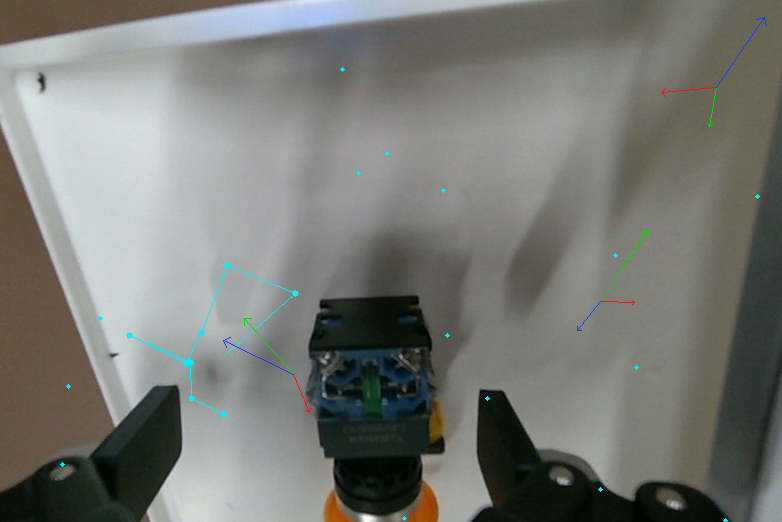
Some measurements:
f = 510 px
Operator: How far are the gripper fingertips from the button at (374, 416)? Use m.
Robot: Approximately 0.024 metres.
